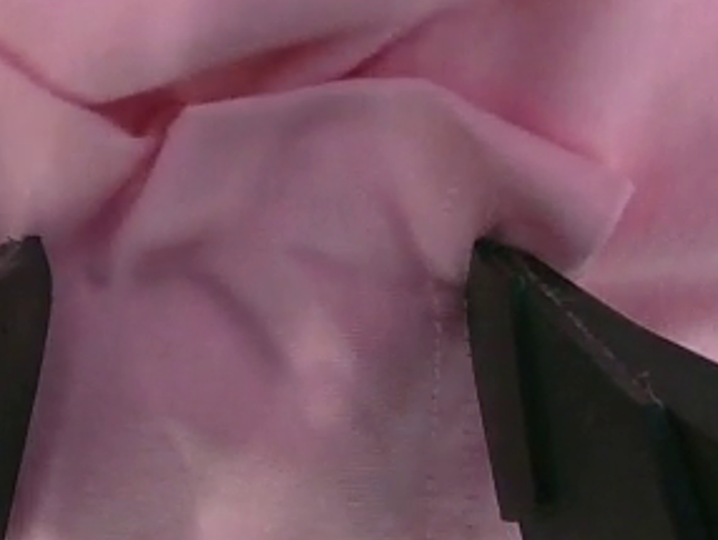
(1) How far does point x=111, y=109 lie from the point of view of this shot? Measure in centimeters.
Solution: From the viewpoint of this photo, point x=111, y=109 is 14.4 centimeters away.
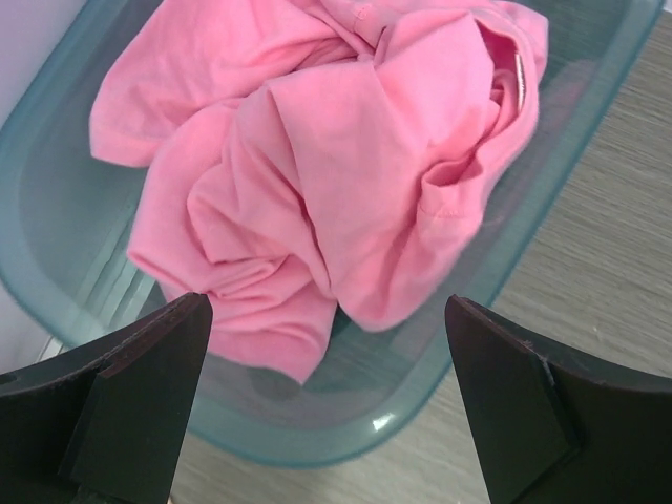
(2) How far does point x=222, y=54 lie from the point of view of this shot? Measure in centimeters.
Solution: From the viewpoint of this photo, point x=222, y=54 is 26.2 centimeters away.
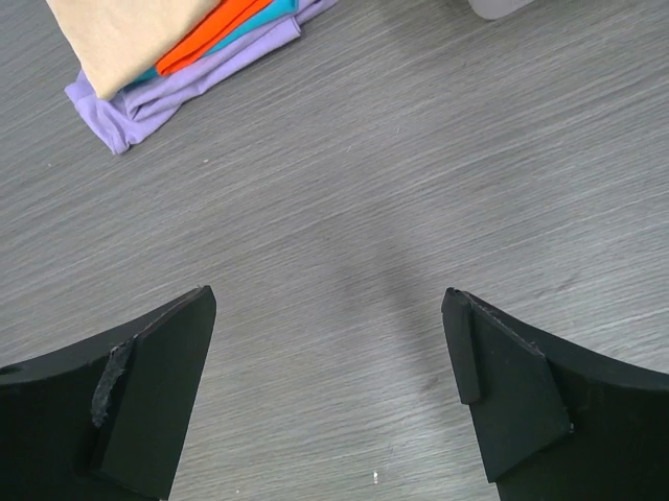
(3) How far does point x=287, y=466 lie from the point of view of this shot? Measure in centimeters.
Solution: From the viewpoint of this photo, point x=287, y=466 is 30.4 centimeters away.
